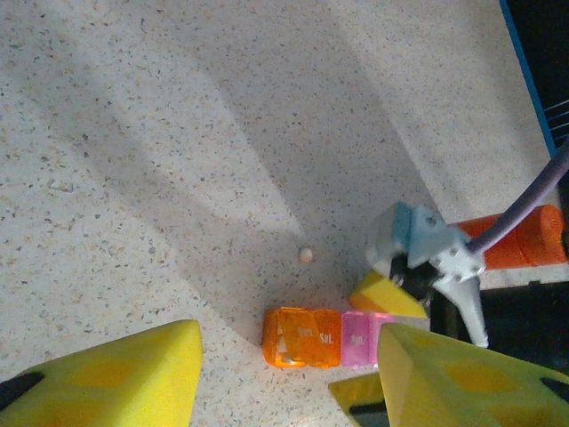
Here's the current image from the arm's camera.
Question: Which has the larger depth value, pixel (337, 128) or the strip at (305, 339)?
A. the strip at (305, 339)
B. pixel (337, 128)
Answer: B

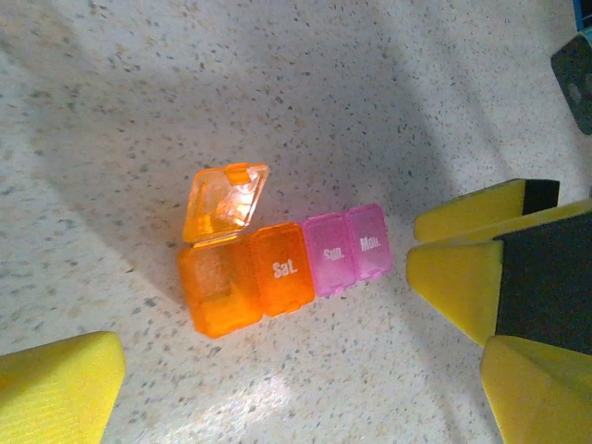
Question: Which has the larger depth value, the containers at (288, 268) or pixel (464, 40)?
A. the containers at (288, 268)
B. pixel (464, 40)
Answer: B

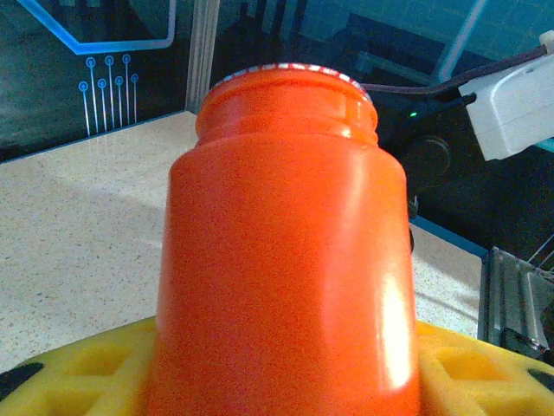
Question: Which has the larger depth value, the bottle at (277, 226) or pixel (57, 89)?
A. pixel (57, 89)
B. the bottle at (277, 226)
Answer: A

